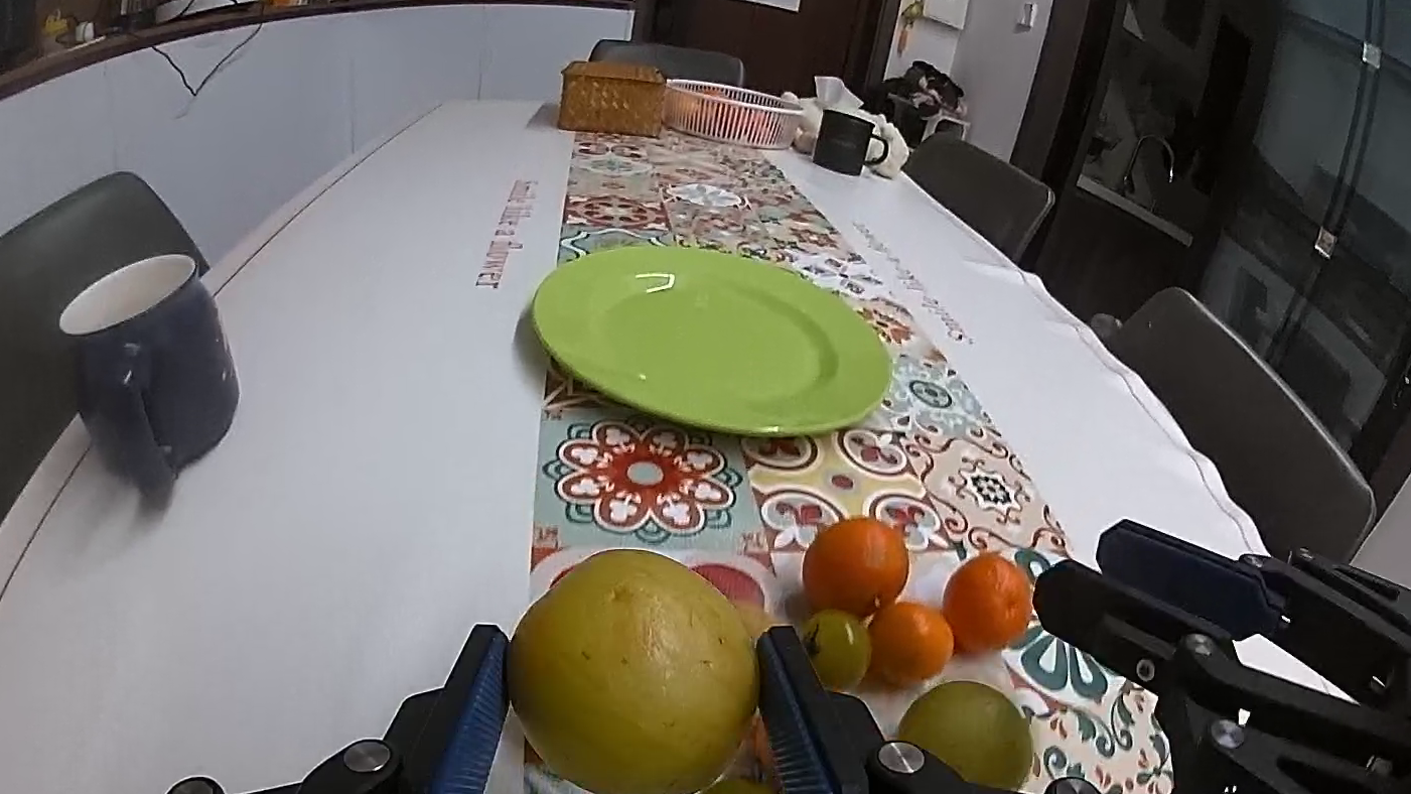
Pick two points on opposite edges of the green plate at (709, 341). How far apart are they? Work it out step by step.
Physical span ≈ 21.3 cm
Opposite edges: (534, 300), (888, 379)
Apparent span = √((888 - 534)² + (379 - 300)²) = 363 px
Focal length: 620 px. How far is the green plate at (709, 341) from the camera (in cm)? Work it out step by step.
Depth = focal length · physical span / apparent span = 620 · 21.3 / 363 = 36.4 cm
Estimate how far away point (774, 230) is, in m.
0.570
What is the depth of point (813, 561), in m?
0.222
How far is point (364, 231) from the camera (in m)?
0.469
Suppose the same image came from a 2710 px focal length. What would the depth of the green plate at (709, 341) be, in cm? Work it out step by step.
Depth = focal length · physical span / apparent span = 2710 · 21.3 / 363 = 159.0 cm
